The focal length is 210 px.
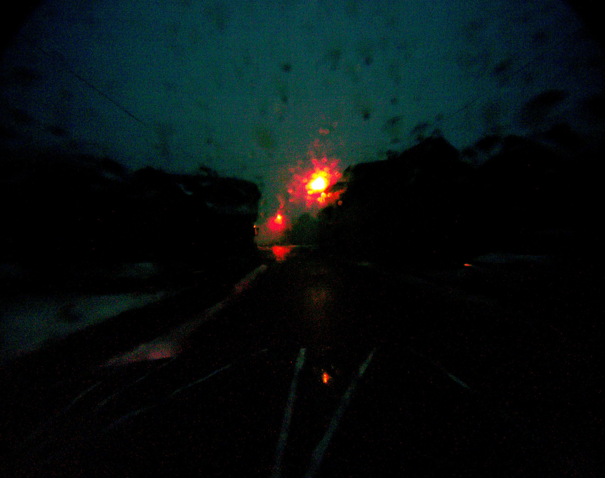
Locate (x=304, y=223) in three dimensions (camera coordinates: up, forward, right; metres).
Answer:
(5.97, 71.04, 0.28)

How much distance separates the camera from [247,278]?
9.19 m

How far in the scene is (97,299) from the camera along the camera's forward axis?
212 inches

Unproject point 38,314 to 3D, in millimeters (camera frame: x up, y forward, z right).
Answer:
(-1515, 4408, -5497)

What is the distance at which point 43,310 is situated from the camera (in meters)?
4.62

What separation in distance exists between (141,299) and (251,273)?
5.18 metres

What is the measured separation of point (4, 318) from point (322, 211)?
29834mm

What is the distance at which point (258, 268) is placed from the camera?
42.5 ft

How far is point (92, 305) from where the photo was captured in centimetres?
498

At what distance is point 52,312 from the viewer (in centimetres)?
460

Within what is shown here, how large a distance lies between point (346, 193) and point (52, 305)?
26.6 meters

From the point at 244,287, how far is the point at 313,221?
219 ft

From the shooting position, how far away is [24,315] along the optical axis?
4297mm

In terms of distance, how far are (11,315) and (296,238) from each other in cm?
6686

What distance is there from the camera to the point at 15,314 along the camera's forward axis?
435 centimetres

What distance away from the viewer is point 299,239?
7140cm

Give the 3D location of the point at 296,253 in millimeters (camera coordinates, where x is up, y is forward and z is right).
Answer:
(-1535, 26888, -921)
